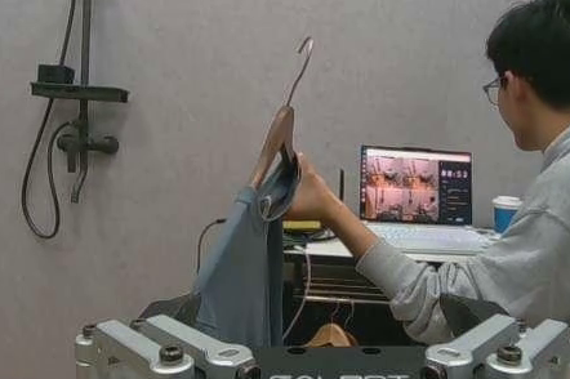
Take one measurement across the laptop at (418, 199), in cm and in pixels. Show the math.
Real size ≈ 34.3 cm
Endpoints: (360, 198), (471, 201)
Size in the image = √((471 − 360)² + (201 − 198)²) = 111 px
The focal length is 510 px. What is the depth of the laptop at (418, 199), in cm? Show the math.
Distance = focal length × real size / size in the image = 510 × 34.3 / 111 = 157.6 cm
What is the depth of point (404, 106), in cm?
169.1
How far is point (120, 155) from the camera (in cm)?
170.3
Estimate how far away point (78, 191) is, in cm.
162.7
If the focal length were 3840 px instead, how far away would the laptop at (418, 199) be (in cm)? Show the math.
Distance = focal length × real size / size in the image = 3840 × 34.3 / 111 = 1186.6 cm
